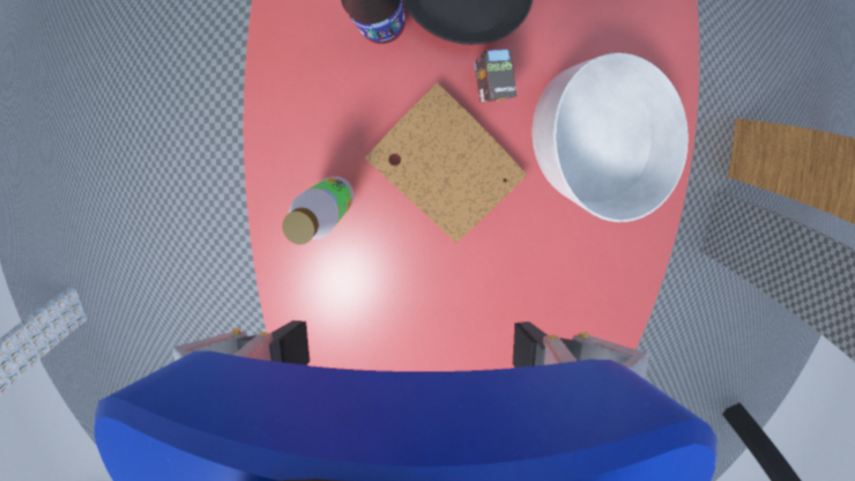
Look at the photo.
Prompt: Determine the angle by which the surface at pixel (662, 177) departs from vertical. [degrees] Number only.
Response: 1

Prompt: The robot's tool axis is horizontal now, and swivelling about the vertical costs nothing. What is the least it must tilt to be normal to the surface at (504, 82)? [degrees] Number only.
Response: 90

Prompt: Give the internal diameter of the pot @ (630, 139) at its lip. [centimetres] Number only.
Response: 18

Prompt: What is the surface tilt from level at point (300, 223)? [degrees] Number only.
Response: 0

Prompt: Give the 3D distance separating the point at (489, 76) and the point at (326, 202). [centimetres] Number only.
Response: 19

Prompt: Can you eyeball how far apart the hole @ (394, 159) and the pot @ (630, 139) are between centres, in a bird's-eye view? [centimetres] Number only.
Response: 25

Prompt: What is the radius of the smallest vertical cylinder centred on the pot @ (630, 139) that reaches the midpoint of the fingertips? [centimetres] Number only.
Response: 25

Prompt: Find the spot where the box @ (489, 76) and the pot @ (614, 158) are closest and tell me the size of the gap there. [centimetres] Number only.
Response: 4

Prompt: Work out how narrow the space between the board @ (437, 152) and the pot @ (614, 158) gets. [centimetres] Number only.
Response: 2

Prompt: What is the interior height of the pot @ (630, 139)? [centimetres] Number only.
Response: 7

